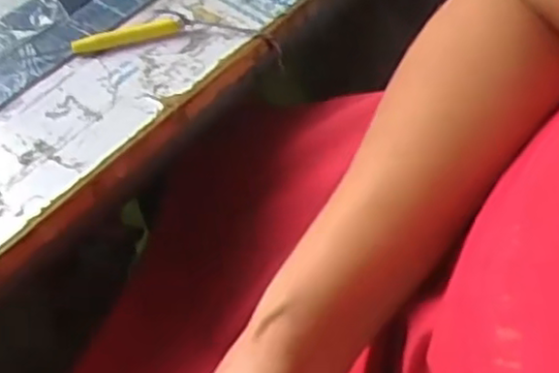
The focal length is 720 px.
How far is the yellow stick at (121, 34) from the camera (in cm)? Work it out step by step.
Endpoints: (71, 50), (182, 22)
Actual size ≈ 8.0 cm
Apparent size = √((182 − 71)² + (50 − 22)²) = 114 px
Depth = focal length × actual size / apparent size = 720 × 8.0 / 114 = 50.5 cm
